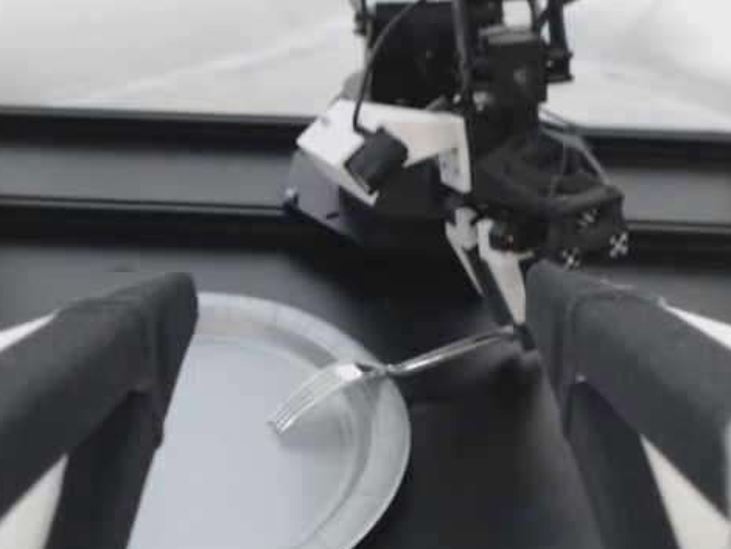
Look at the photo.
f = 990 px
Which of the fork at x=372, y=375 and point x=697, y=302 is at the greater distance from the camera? point x=697, y=302
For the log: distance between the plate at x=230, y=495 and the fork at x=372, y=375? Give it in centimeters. It's about 11 centimetres.
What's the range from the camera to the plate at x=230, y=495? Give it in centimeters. That's 50 centimetres.
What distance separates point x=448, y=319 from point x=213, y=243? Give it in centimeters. They're about 19 centimetres apart.
